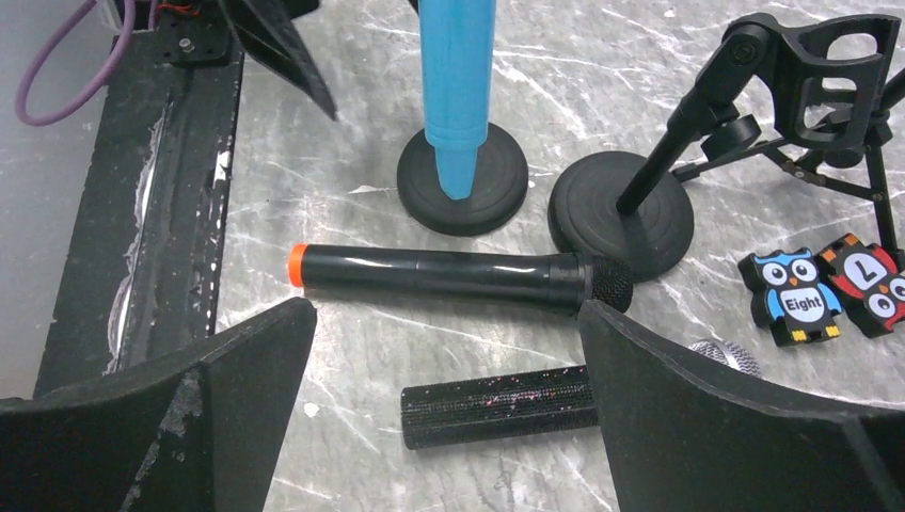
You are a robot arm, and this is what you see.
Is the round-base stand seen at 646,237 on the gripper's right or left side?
right

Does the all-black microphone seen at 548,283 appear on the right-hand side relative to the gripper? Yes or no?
yes

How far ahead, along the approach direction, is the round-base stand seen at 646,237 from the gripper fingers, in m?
0.156 metres

